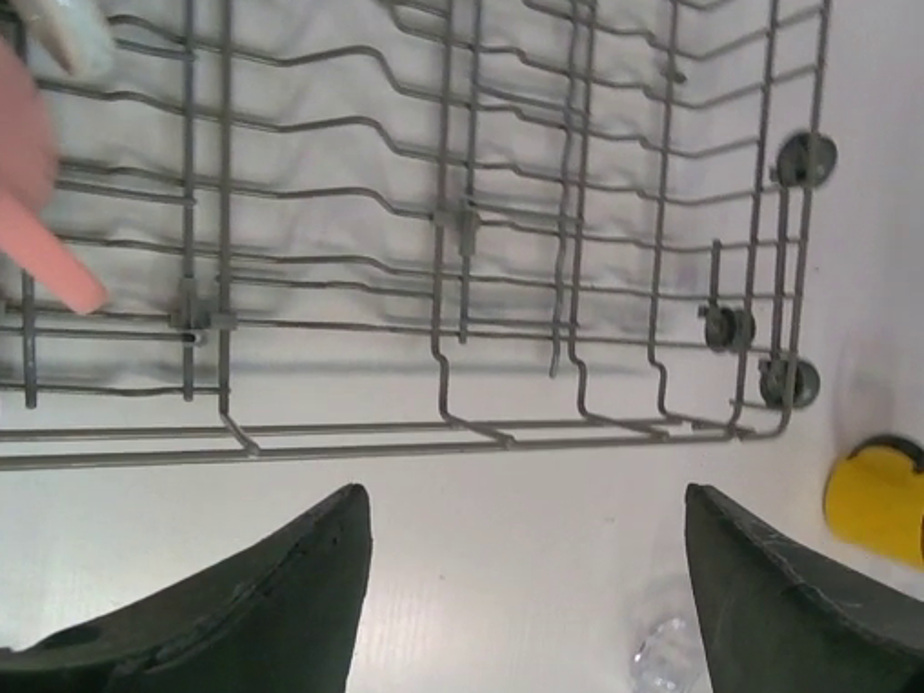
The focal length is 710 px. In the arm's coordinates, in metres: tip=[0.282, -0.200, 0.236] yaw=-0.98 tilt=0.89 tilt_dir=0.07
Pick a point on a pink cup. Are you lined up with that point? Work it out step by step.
Pink cup: at (4, 159)
Where the gripper would land if lowered straight down: (285, 402)
Gap right in the picture ~ -0.095 m
Gap up in the picture ~ 0.085 m
Picture right, in the arm's axes = (cos(yaw), sin(yaw)) = (cos(-0.98), sin(-0.98)) = (0.557, -0.830)
Picture up, in the arm's axes = (-sin(yaw), cos(yaw)) = (0.830, 0.557)
Move = gap right * picture right + gap up * picture up = -0.095 * (0.557, -0.830) + 0.085 * (0.830, 0.557) = (0.018, 0.126) m
New position = tip + move = (0.282, -0.200) + (0.018, 0.126) = (0.300, -0.074) m
Length of the move = sqrt(0.018**2 + 0.126**2) = 0.127 m
Lined up (within 0.02 m)? 0.127 >= 0.02, so no
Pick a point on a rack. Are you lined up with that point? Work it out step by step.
Rack: at (504, 220)
Where the gripper would land if lowered straight down: (285, 402)
Gap right in the picture ~ 0.118 m
Gap up in the picture ~ 0.091 m
Picture right, in the arm's axes = (cos(yaw), sin(yaw)) = (cos(-0.98), sin(-0.98)) = (0.557, -0.830)
Picture up, in the arm's axes = (-sin(yaw), cos(yaw)) = (0.830, 0.557)
Move = gap right * picture right + gap up * picture up = 0.118 * (0.557, -0.830) + 0.091 * (0.830, 0.557) = (0.141, -0.047) m
New position = tip + move = (0.282, -0.200) + (0.141, -0.047) = (0.423, -0.247) m
Length of the move = sqrt(0.141**2 + (-0.047)**2) = 0.149 m
Lined up (within 0.02 m)? 0.149 >= 0.02, so no
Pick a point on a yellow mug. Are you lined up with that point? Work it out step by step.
Yellow mug: at (908, 504)
Where the gripper would land if lowered straight down: (285, 402)
Gap right in the picture ~ 0.406 m
Gap up in the picture ~ -0.093 m
Picture right, in the arm's axes = (cos(yaw), sin(yaw)) = (cos(-0.98), sin(-0.98)) = (0.557, -0.830)
Picture up, in the arm's axes = (-sin(yaw), cos(yaw)) = (0.830, 0.557)
Move = gap right * picture right + gap up * picture up = 0.406 * (0.557, -0.830) + (-0.093) * (0.830, 0.557) = (0.149, -0.389) m
New position = tip + move = (0.282, -0.200) + (0.149, -0.389) = (0.431, -0.589) m
Length of the move = sqrt(0.149**2 + (-0.389)**2) = 0.417 m
Lined up (within 0.02 m)? 0.417 >= 0.02, so no
